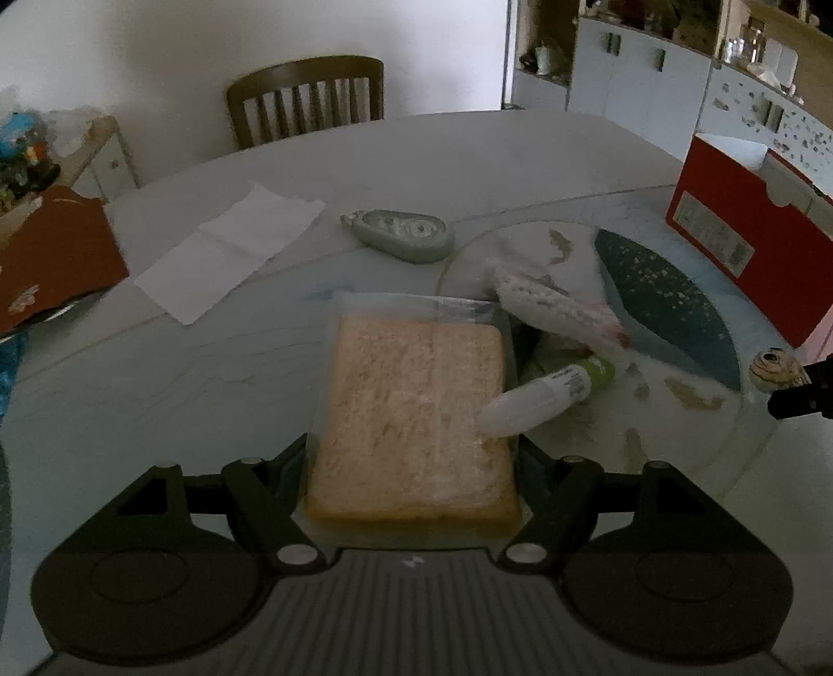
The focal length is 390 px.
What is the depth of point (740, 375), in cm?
21.9
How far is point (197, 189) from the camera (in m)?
0.394
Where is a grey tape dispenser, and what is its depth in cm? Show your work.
Location: (401, 234)
Edges: (350, 230), (454, 244)
Apparent size = √((454 − 350)² + (244 − 230)²) = 105 px
Real size ≈ 8.5 cm
Depth = focal length × real size / apparent size = 390 × 8.5 / 105 = 31.6 cm
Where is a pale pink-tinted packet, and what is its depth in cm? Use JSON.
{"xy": [560, 307], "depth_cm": 17.8}
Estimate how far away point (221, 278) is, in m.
0.285
